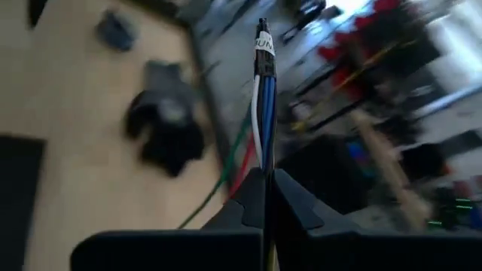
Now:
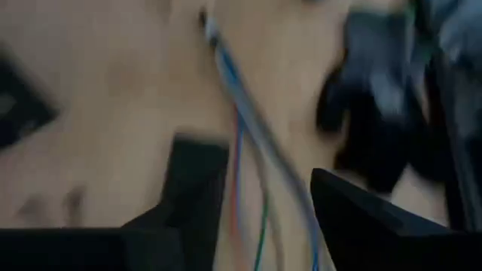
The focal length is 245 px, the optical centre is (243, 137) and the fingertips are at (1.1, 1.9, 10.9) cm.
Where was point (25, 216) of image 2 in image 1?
out of view
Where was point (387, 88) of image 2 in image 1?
[172, 106]
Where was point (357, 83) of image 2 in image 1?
[152, 104]
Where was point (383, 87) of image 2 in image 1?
[169, 106]
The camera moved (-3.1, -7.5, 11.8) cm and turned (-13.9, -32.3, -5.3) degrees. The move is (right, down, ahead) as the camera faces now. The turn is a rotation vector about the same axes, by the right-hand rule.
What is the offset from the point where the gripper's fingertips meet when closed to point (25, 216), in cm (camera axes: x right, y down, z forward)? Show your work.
In image 1: out of view, so can't triangulate
Estimated depth ≈ 17.6 cm
Right of the camera ≈ -16.0 cm
Down from the camera ≈ 5.8 cm
From the fingertips = (right, down, depth) - fingertips = (-16.0, 5.8, 17.6) - (1.1, 1.9, 10.9) = (-17.1, 3.9, 6.7) cm
Between the fingers? no
